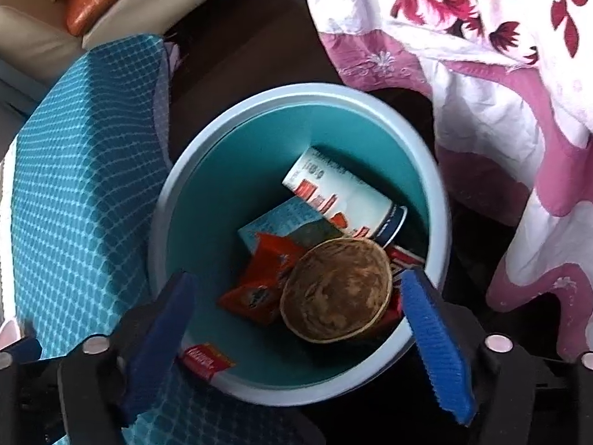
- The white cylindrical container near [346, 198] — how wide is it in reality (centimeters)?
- 4.7 cm
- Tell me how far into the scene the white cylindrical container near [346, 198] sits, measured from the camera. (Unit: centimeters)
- 31.5 cm
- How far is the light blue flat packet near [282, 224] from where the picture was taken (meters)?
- 0.355 m
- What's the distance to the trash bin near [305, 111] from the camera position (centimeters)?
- 29.0 cm
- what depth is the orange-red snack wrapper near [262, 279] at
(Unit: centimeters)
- 33.1 cm
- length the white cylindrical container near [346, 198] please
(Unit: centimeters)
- 11.3 cm
